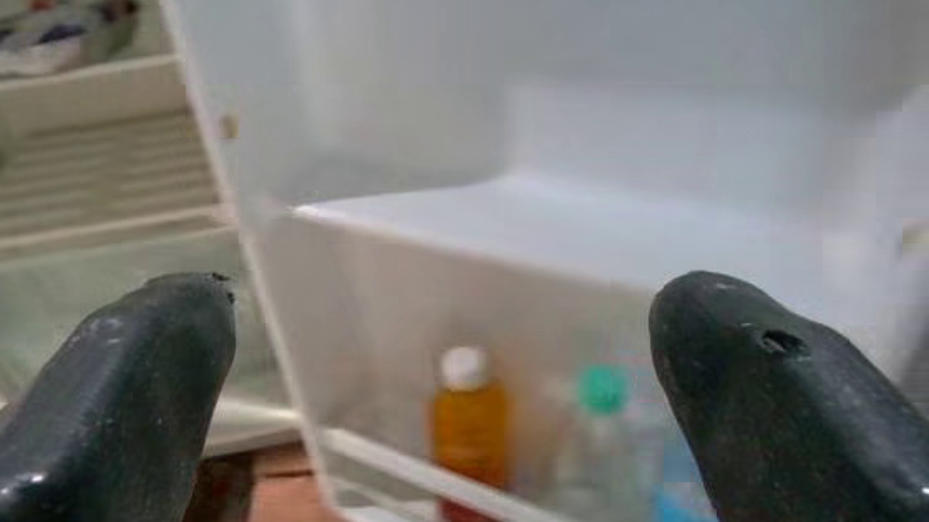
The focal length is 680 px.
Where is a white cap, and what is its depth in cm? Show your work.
Pixel: (466, 368)
Endpoints: (440, 368), (488, 368)
Span in the image = 488 - 440 = 48 px
Real span ≈ 3.6 cm
Distance from the camera = focal length × real span / span in the image = 680 × 3.6 / 48 = 51.0 cm
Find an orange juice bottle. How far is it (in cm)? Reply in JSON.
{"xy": [470, 415], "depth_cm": 52.4}
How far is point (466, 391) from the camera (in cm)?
51.6
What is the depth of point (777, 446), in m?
0.071
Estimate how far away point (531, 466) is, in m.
0.536
